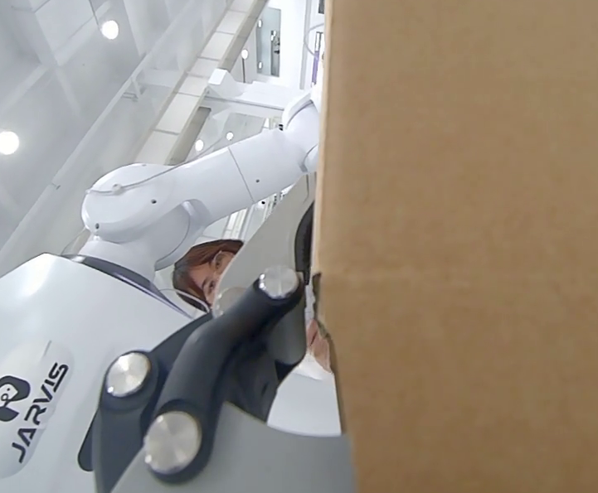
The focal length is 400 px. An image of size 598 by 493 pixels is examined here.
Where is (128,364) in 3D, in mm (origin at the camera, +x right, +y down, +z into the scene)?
(-31, 21, 79)

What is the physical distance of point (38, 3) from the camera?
155.24 inches

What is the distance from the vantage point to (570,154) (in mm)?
67

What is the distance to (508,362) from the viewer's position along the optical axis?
57 millimetres

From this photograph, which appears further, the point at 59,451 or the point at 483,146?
the point at 59,451

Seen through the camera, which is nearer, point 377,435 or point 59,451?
point 377,435

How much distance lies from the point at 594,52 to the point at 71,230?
18.616 feet

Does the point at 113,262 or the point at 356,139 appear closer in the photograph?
the point at 356,139

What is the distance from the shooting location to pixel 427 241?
0.208 ft

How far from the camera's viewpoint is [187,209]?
0.535 meters

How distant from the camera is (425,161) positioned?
0.069m

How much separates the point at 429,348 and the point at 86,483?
39.0 centimetres

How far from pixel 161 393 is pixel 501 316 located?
5.7 centimetres

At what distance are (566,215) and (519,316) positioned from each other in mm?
20

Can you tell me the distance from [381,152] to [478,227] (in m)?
0.022

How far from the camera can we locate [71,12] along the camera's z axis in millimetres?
4239

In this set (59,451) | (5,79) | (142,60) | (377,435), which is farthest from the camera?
(142,60)

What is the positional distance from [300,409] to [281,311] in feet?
1.379

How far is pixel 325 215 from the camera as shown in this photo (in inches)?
2.61

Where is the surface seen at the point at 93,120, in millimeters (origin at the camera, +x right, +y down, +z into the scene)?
(-2540, -1548, 4861)

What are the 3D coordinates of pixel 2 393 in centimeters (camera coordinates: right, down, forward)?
(-23.2, 11.4, 34.6)

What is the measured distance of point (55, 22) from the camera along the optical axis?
13.610 feet

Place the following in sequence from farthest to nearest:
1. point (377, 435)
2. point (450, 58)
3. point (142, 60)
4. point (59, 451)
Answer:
1. point (142, 60)
2. point (59, 451)
3. point (450, 58)
4. point (377, 435)
